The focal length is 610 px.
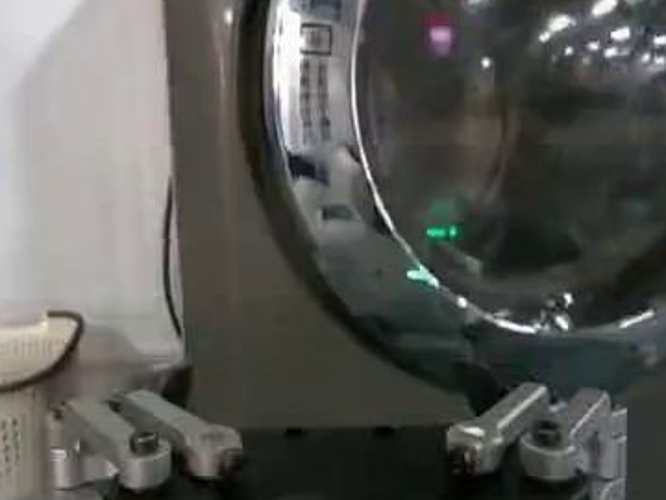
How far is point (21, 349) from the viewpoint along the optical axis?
3.396 feet

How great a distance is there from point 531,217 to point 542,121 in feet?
0.286

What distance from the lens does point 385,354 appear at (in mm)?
508

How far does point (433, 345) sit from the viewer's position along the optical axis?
1.648ft

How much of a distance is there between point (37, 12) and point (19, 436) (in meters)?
0.749

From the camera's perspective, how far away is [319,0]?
444 mm

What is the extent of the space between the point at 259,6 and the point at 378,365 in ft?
1.035

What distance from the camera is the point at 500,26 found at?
53.5 cm

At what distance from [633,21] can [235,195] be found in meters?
0.394

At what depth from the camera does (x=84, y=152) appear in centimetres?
113.0

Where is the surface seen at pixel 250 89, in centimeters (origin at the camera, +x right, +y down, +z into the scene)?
(-6.5, -12.5, 47.0)

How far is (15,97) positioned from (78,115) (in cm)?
11.4

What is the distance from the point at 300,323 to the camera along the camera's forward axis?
52.3cm

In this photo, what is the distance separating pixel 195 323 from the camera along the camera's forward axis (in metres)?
0.519

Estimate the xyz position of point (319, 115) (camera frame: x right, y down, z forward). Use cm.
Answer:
(-1.1, -10.0, 45.4)

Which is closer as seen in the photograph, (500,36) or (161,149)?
(500,36)

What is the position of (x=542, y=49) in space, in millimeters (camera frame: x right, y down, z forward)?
(186, -179, 546)

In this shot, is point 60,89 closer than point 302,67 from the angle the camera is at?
No

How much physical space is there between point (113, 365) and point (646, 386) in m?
0.954

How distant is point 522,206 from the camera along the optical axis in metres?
0.563

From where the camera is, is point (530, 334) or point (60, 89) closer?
point (530, 334)
